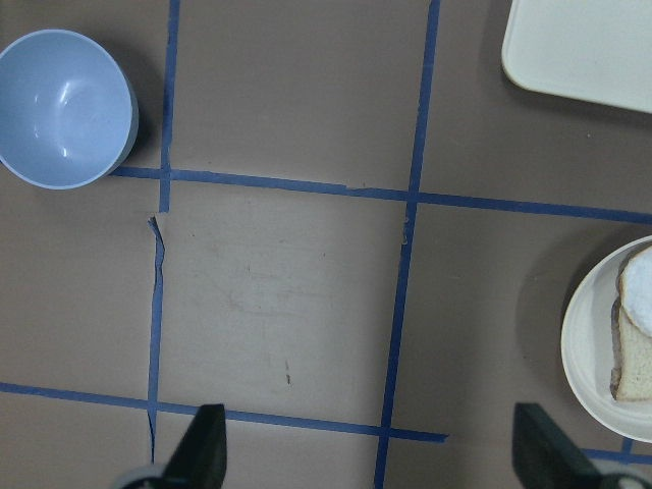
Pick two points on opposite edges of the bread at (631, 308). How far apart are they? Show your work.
Actual span: about 13.8 cm
Opposite edges: (631, 256), (631, 400)
Span in pixels = 400 - 256 = 144 px
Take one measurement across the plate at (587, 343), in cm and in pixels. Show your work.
Actual span: about 15.9 cm
Opposite edges: (606, 257), (606, 426)
Span in pixels = 426 - 257 = 169 px
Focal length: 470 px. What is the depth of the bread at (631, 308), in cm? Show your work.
Distance from the camera = focal length * actual span / span in pixels = 470 * 13.8 / 144 = 45.0 cm
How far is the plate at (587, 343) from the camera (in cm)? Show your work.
Distance from the camera = focal length * actual span / span in pixels = 470 * 15.9 / 169 = 44.2 cm
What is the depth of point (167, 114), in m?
0.456
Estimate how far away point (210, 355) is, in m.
0.482
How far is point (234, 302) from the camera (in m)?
0.474
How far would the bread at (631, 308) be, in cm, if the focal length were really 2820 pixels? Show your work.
Distance from the camera = focal length * actual span / span in pixels = 2820 * 13.8 / 144 = 270.2 cm
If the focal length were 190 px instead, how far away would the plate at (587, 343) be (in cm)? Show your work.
Distance from the camera = focal length * actual span / span in pixels = 190 * 15.9 / 169 = 17.9 cm
